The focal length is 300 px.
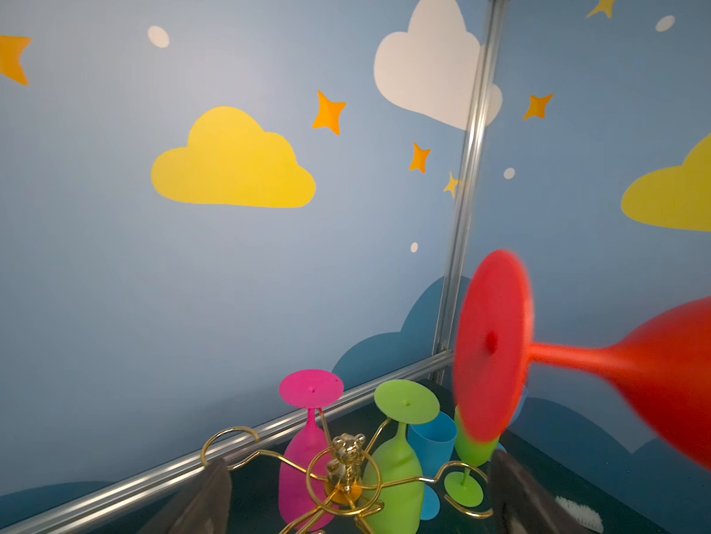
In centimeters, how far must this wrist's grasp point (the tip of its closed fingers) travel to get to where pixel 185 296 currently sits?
46.2

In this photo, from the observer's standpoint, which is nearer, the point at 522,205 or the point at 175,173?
the point at 175,173

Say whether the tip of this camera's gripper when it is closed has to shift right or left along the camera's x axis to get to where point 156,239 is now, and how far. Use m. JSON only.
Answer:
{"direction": "left", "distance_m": 0.281}

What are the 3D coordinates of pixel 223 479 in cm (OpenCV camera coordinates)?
(-3.8, 5.8, 8.2)

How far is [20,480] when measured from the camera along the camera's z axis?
382 millimetres

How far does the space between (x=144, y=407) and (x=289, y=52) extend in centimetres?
56.3

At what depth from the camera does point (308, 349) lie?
63.6 centimetres

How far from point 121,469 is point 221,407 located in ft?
0.535

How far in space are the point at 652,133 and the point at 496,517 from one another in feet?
2.413

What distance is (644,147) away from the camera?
564mm

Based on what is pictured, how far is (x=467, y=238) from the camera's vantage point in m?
0.845

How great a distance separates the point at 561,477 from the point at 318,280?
0.652m

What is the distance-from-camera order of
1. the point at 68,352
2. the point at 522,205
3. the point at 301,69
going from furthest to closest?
the point at 522,205, the point at 301,69, the point at 68,352

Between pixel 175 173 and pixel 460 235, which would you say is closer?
pixel 175 173

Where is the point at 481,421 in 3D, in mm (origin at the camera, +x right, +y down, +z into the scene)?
(54, 62, 124)

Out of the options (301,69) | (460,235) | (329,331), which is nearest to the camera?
(301,69)

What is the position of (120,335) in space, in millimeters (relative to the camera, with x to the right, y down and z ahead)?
(-338, 92, 425)

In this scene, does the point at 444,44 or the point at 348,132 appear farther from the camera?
the point at 444,44

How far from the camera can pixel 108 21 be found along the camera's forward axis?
14.36 inches

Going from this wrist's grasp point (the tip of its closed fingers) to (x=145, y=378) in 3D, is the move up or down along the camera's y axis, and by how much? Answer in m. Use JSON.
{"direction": "down", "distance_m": 0.103}

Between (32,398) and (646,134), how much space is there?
1033 millimetres

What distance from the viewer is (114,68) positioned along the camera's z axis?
0.375m

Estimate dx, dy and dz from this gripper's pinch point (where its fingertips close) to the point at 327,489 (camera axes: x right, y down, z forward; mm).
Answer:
(-23, 117, 152)

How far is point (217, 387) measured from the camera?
529 millimetres

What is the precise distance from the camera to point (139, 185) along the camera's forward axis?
1.339ft

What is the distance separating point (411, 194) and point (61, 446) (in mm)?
745

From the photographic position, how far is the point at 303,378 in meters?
0.359
